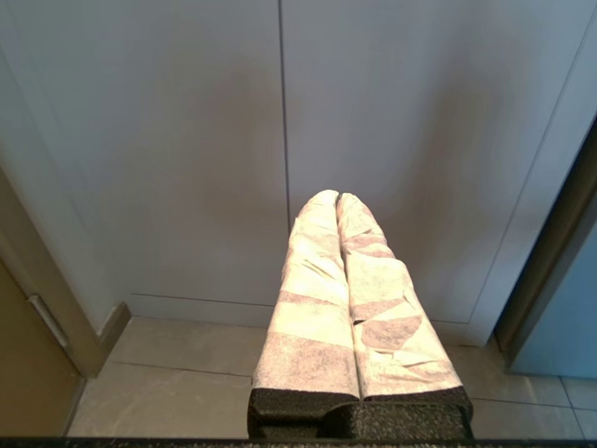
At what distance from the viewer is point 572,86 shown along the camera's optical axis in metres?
0.662

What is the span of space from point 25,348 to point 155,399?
34.0 centimetres

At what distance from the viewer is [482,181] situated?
79.1 cm

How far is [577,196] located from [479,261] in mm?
235

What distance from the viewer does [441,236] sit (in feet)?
2.918

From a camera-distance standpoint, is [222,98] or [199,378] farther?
[199,378]

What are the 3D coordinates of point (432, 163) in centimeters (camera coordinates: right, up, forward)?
(25.5, 11.7, 78.0)

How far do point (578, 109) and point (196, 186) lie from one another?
72.5 centimetres

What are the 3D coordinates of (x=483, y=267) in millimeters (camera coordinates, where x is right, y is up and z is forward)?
(424, -99, 935)

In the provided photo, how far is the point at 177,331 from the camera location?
118.4 cm

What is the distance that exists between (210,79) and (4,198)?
41.7 centimetres

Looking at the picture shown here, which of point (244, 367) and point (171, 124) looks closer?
point (171, 124)

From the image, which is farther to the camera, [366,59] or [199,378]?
[199,378]

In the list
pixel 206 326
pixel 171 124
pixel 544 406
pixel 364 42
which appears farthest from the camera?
pixel 206 326

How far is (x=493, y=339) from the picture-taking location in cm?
113.4

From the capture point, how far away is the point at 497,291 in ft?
3.204

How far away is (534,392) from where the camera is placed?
1.016 metres

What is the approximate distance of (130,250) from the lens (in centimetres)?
103.8

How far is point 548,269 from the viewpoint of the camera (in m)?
0.865

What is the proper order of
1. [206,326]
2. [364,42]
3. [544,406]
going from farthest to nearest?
1. [206,326]
2. [544,406]
3. [364,42]

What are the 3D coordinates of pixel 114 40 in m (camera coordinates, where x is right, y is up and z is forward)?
(-0.311, 0.311, 0.693)

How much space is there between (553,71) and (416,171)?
0.884ft

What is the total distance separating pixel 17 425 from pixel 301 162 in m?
0.763
